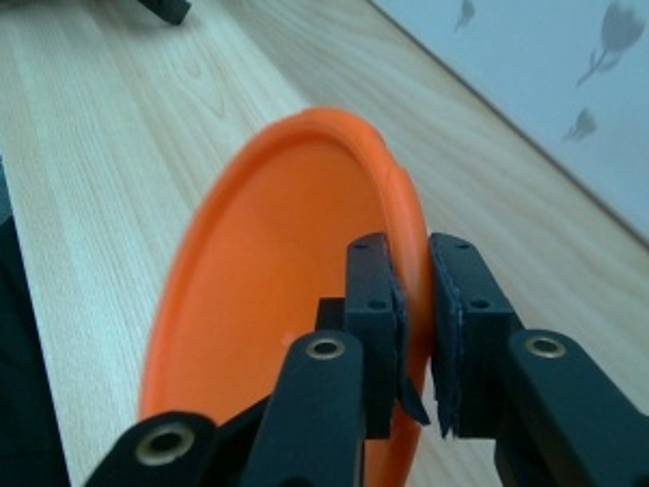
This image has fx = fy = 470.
**Between point (315, 356) and point (171, 24), which is at greater depth?**
point (171, 24)

**Say which is nearer to the lens: point (609, 429) or point (93, 31).**
point (609, 429)

**Along the viewing direction, how far away is point (371, 300)?**
8.0 cm

**distance point (609, 429) and point (456, 307)**
3.0 cm

**Can you tell how much farther the camera is from point (456, 307) than from point (634, 472)?**
3.2 cm

**What's the spatial distance between point (634, 472) and point (371, 300)?**
4.4 cm

